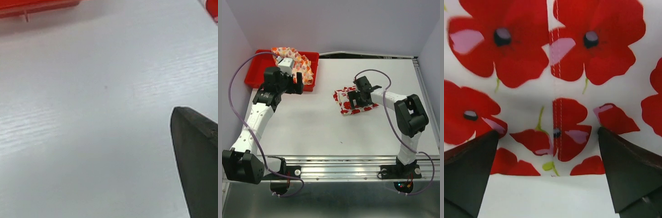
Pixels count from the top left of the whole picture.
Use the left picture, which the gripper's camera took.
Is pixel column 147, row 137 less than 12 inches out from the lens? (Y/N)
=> N
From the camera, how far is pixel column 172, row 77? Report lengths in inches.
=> Estimated at 15.7 inches.
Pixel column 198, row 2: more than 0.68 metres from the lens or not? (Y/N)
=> N
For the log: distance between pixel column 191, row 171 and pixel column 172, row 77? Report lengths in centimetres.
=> approx 27.9 centimetres
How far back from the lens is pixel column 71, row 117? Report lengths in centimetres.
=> Somewhere near 38.1 centimetres.
